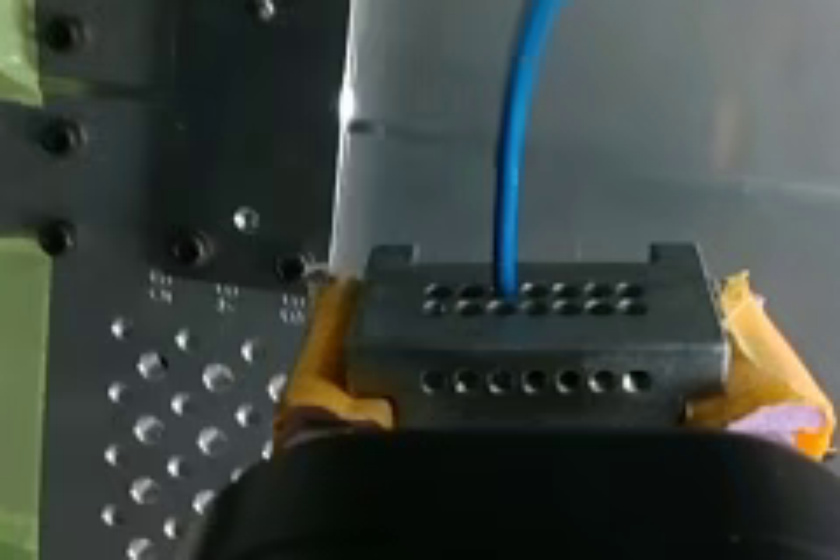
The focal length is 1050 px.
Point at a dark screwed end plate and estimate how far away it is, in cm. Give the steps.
Position in the image: (243, 103)
Endpoints: (160, 99), (338, 114)
Size in the image = √((338 - 160)² + (114 - 99)²) = 179 px
Actual size ≈ 5.2 cm
Depth = focal length · actual size / size in the image = 1050 · 5.2 / 179 = 30.5 cm
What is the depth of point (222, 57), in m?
0.286
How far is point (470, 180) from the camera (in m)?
0.285
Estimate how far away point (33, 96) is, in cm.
30.1
